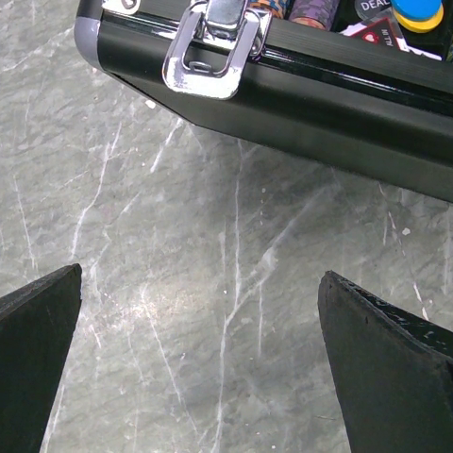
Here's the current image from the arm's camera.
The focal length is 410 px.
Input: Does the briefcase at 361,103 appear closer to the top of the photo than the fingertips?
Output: Yes.
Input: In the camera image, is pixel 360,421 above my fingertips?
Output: No.
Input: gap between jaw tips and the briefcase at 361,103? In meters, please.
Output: 0.084 metres.
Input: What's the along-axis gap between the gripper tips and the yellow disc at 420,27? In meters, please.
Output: 0.305 metres.
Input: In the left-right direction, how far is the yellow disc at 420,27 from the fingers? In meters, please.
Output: Right: 0.195 metres.
